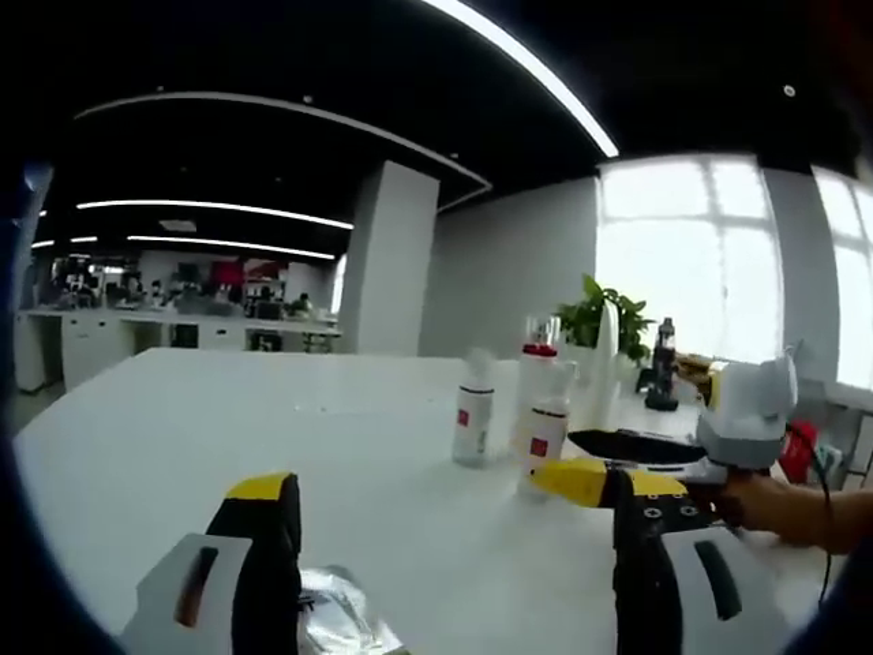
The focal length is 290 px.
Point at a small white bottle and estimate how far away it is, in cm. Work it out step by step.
Location: (478, 388)
Opposite edges: (457, 405), (492, 409)
Size in the image = sqrt((492 - 457)**2 + (409 - 405)**2) = 35 px
True size ~ 3.7 cm
Distance = focal length * true size / size in the image = 290 * 3.7 / 35 = 30.7 cm
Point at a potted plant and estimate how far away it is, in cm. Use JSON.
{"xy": [580, 319], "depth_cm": 91.7}
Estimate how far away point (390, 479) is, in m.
0.243
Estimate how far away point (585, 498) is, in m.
0.150
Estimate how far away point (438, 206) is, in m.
3.642
